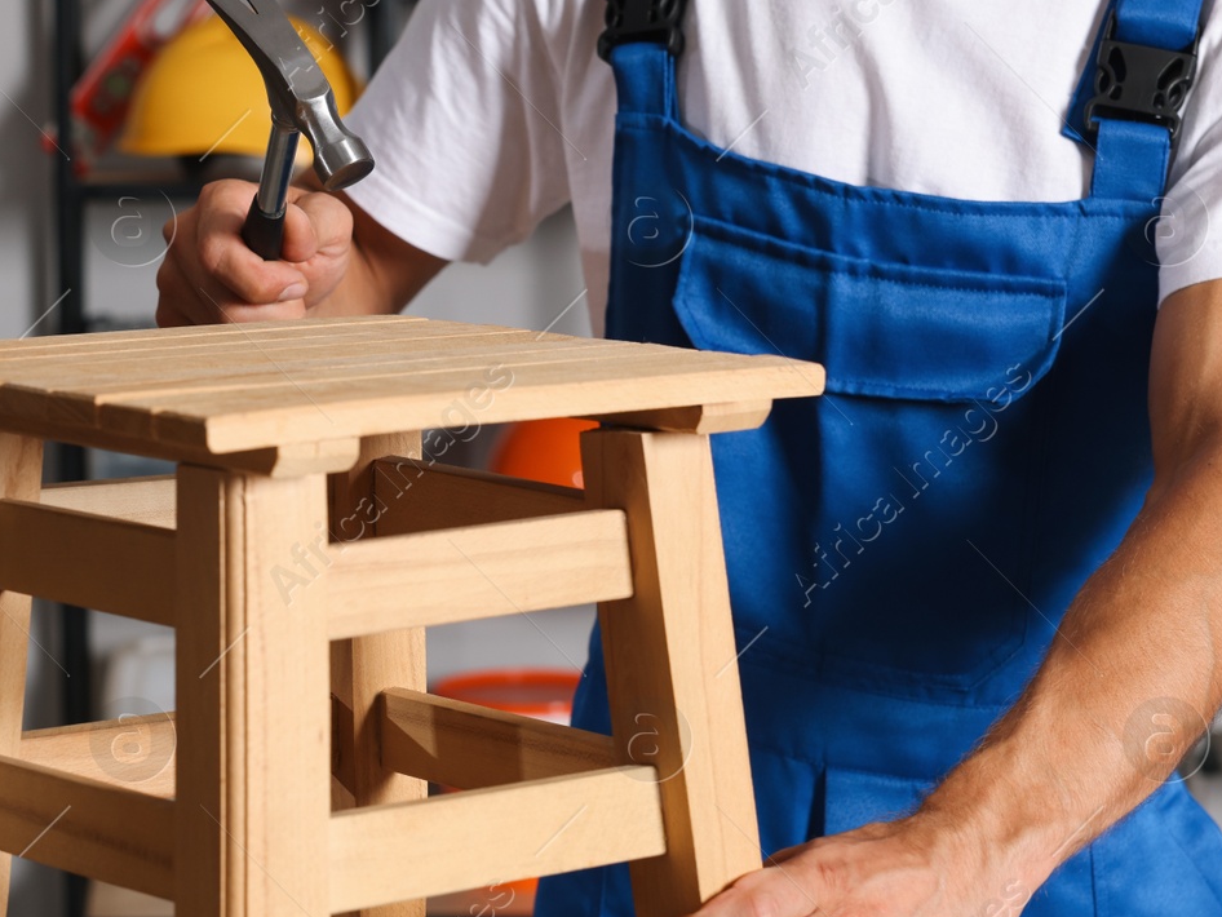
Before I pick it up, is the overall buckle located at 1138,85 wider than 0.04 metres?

Yes.

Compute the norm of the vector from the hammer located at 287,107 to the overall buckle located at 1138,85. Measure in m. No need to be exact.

0.4

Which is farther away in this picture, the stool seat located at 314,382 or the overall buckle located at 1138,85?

overall buckle

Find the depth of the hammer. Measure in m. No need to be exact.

1.3

